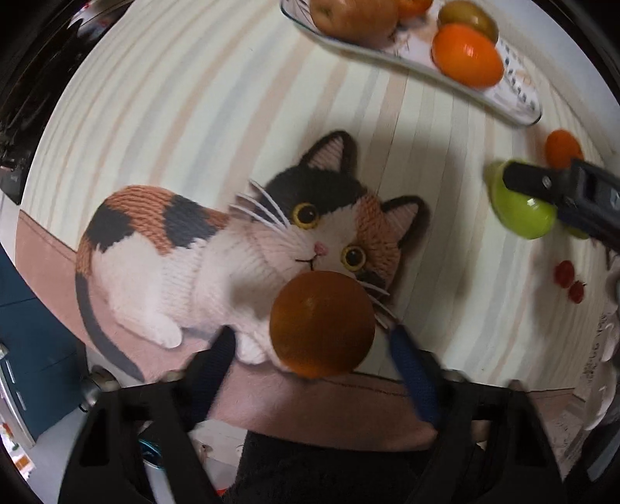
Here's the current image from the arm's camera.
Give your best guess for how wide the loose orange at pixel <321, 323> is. I'd estimate 4.8cm.
